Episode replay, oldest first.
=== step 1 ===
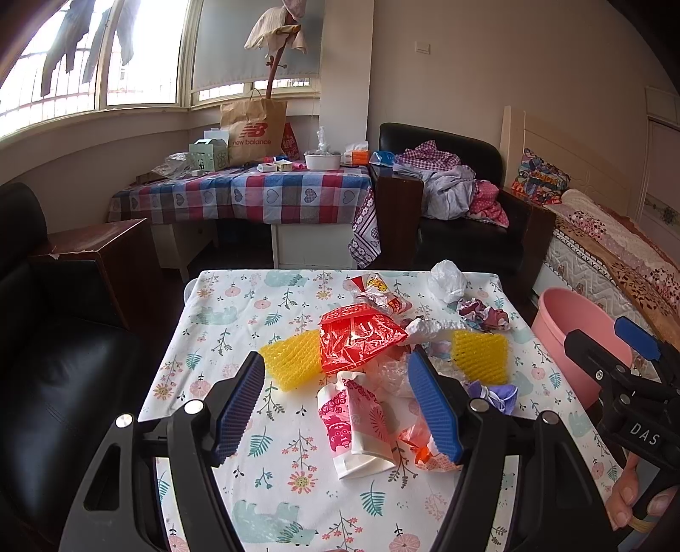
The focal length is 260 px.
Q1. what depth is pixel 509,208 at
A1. Approx. 42.7in.

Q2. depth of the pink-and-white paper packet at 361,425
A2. Approx. 7.1in.

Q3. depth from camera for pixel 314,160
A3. Approx. 42.3in.

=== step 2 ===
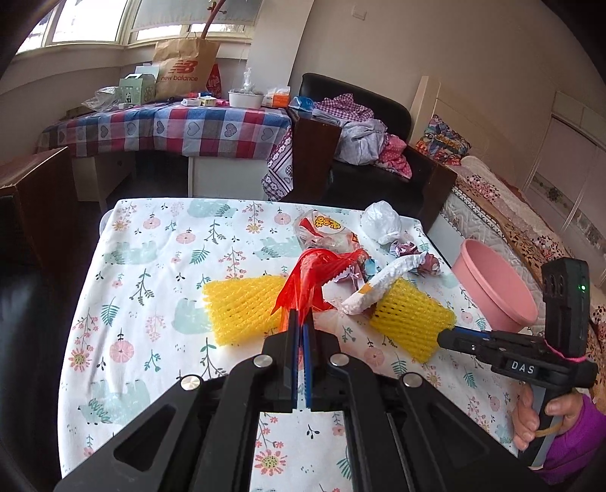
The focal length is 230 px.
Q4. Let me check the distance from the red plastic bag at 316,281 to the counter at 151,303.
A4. Approx. 6.1in.

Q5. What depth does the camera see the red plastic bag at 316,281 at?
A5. Approx. 5.4in.

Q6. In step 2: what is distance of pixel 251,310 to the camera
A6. Approx. 7.2in.

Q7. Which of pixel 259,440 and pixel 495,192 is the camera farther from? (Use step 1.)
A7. Pixel 495,192.

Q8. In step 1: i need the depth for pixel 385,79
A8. Approx. 47.5in.

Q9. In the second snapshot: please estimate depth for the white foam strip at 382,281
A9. Approx. 8.3in.

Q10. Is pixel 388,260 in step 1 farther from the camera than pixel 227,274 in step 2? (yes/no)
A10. Yes.

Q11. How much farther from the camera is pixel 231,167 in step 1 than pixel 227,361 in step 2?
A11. 39.0in.

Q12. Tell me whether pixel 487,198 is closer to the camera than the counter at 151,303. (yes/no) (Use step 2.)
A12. No.

